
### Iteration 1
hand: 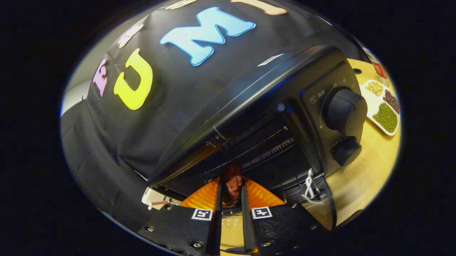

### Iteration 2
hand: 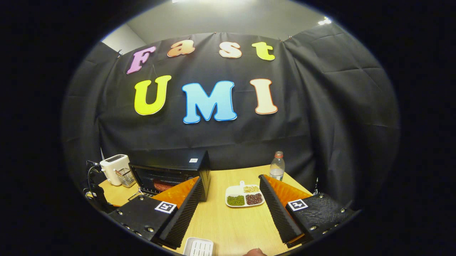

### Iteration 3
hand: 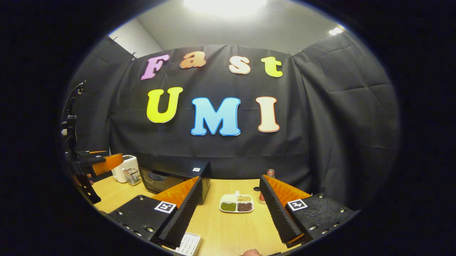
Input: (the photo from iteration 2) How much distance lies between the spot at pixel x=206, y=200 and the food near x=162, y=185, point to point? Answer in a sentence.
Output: The actual distance between the spot at pixel x=206, y=200 and the food near x=162, y=185 is close to 18.8 centimetres.
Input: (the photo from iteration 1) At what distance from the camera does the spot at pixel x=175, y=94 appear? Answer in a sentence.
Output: The spot at pixel x=175, y=94 is at a depth of 38.4 centimetres.
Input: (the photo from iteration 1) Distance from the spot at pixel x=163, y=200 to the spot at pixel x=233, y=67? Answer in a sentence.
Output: The Euclidean distance from the spot at pixel x=233, y=67 to the spot at pixel x=163, y=200 measures 55.6 centimetres.
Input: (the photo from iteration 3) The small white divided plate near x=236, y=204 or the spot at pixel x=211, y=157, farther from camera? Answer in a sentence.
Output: Of the small white divided plate near x=236, y=204 and the spot at pixel x=211, y=157, the one farther from the camera is the spot at pixel x=211, y=157.
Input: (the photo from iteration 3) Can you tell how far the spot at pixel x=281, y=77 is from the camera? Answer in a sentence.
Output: The spot at pixel x=281, y=77 lies at roughly 82.4 centimetres from the camera.
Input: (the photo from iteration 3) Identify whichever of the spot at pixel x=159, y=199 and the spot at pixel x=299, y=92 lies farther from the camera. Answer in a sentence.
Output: In terms of distance to the camera, between the spot at pixel x=159, y=199 and the spot at pixel x=299, y=92 the larger belongs to the spot at pixel x=299, y=92.
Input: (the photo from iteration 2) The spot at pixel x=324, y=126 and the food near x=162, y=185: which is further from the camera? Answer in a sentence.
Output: Of the spot at pixel x=324, y=126 and the food near x=162, y=185, the one farther from the camera is the spot at pixel x=324, y=126.
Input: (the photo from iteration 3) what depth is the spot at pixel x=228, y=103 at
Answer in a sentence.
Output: The distance between the lens and the spot at pixel x=228, y=103 is 76.4 centimetres.
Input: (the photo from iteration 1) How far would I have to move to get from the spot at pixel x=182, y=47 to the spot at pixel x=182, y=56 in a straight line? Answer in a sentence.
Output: The distance from the spot at pixel x=182, y=47 to the spot at pixel x=182, y=56 is 4.8 centimetres.
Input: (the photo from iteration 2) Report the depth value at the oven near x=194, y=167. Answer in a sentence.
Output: Seen from the camera, the oven near x=194, y=167 lies at a depth of 34.6 centimetres.
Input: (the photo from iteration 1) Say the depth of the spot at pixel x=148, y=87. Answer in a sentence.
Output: The camera sees the spot at pixel x=148, y=87 at a depth of 36.3 centimetres.
